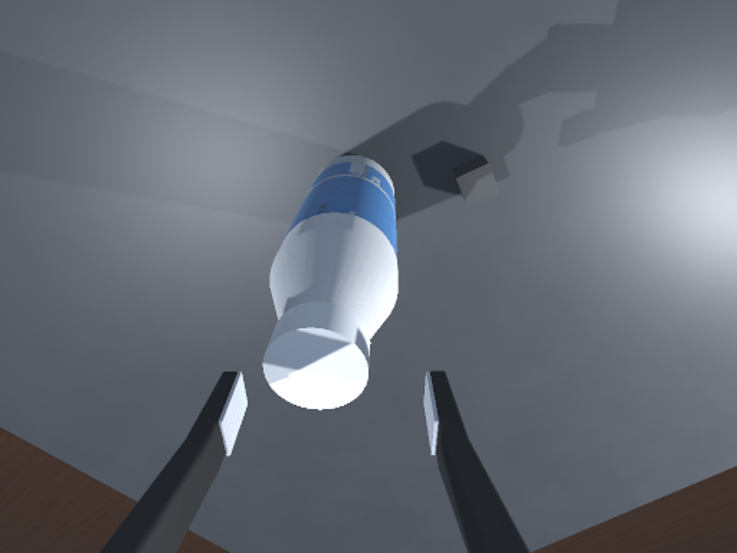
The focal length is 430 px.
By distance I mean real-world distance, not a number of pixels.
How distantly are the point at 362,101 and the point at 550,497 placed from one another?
0.366 m

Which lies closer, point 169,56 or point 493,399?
point 169,56

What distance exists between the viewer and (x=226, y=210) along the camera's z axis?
0.262 metres

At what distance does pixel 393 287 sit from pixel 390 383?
0.185 meters

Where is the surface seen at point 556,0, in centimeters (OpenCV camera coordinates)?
(8.9, -13.0, 20.4)

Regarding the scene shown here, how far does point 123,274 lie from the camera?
0.942ft

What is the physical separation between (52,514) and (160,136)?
7.598 feet

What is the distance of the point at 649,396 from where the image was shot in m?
0.321

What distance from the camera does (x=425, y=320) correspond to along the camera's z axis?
11.63 inches

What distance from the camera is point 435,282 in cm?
28.1

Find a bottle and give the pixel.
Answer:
(333,285)

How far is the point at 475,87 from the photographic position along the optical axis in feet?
0.733

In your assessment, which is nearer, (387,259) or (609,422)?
(387,259)

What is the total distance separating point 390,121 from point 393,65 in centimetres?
2.7

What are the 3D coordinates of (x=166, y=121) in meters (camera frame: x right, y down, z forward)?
(-0.112, -0.085, 0.238)

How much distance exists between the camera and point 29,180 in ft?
0.846

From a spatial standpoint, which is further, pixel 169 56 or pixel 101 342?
pixel 101 342

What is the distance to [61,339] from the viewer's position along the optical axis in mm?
316
